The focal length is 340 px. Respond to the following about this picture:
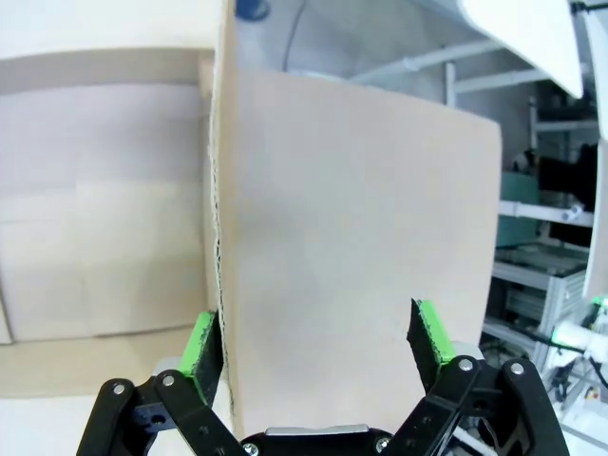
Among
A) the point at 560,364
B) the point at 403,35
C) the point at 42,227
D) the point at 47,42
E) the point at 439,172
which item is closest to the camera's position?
the point at 47,42

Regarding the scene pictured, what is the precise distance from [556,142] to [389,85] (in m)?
1.383

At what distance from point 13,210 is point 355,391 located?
0.478m

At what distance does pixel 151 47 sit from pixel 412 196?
1.176 feet

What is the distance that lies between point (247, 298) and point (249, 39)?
3.228 ft

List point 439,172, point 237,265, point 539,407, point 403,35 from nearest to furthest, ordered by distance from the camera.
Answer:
point 539,407 → point 237,265 → point 439,172 → point 403,35

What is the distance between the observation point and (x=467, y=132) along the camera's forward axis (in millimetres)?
479

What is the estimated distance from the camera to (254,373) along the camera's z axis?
0.383 metres

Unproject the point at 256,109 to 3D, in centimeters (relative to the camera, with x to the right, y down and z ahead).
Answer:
(-5.0, -12.8, 33.9)

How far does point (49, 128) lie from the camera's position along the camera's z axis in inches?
9.77

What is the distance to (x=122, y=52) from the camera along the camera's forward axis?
201mm

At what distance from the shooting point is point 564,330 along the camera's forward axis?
1.068 metres

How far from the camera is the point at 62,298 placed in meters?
0.274

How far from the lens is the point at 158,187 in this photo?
0.304 meters

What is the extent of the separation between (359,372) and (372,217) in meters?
0.217

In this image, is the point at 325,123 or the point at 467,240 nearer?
the point at 325,123

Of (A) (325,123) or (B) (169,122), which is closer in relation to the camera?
(B) (169,122)

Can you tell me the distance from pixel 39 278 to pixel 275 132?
0.285 meters

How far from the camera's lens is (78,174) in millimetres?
268

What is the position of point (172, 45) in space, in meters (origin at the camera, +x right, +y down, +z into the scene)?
(-0.093, -0.133, 0.206)

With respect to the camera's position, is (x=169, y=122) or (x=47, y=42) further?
(x=169, y=122)

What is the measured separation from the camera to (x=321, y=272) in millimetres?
400

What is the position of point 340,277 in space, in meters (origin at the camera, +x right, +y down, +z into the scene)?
(0.043, 0.052, 0.413)
